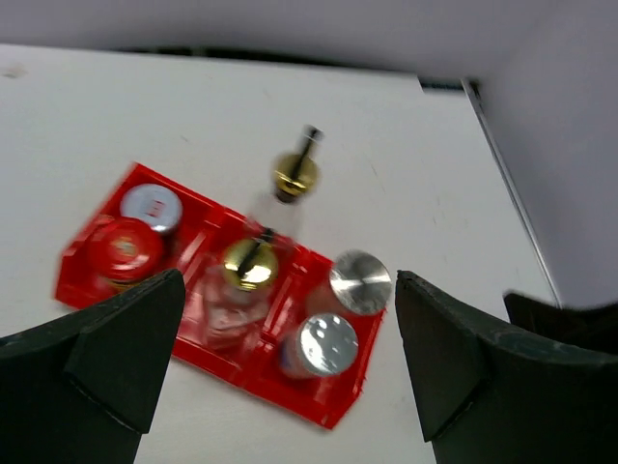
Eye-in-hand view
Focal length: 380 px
**Question:** At what distance from the camera does the red bin near (318, 406) appear? Answer in cm.
**Answer:** 44.9

**Question:** At what distance from the camera does the red-lidded jar near (126, 248) appear? Answer in cm.
**Answer:** 36.3

**Question:** At what distance from the camera does the spot at pixel (96, 436) appear? Answer in cm.
**Answer:** 8.8

**Question:** At what distance from the camera does the spot at pixel (88, 101) appear? Answer in cm.
**Answer:** 56.8

